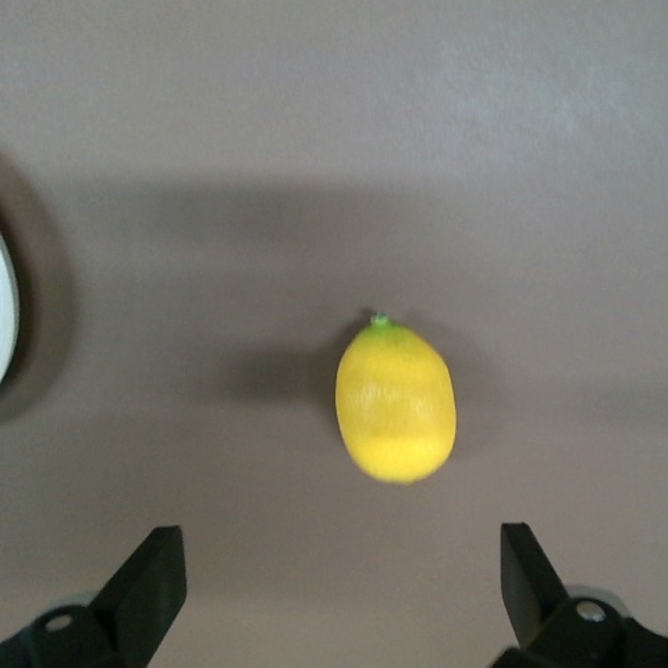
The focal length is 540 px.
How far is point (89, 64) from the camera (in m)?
0.271
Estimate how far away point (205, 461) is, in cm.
34.3
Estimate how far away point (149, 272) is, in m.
0.305
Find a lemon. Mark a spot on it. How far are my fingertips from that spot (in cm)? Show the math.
Where the fingertips would meet: pixel (343, 532), depth ≈ 16.4 cm
Lemon: pixel (395, 407), depth ≈ 26.1 cm
Ahead = object depth - fingertip depth = 26.1 - 16.4 = 9.7 cm
Right of the fingertips ≈ 1.9 cm
Down from the fingertips ≈ -2.6 cm
Total distance = sqrt(ahead^2 + right^2 + down^2) = sqrt(9.7^2 + 1.9^2 + (-2.6)^2) = 10.2 cm
